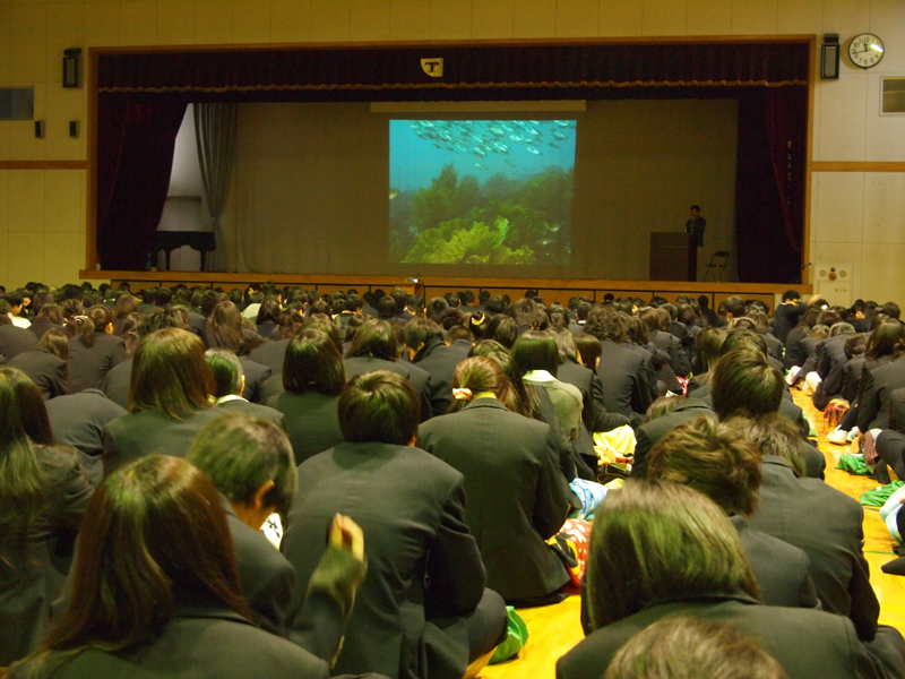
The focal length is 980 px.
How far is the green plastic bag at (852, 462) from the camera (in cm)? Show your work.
Edge pixels: (836, 466), (872, 470)
True span ≈ 24.0 cm
Span in the image = √((872 - 836)² + (470 - 466)²) = 36 px
Depth = focal length × true span / span in the image = 980 × 24.0 / 36 = 653.3 cm
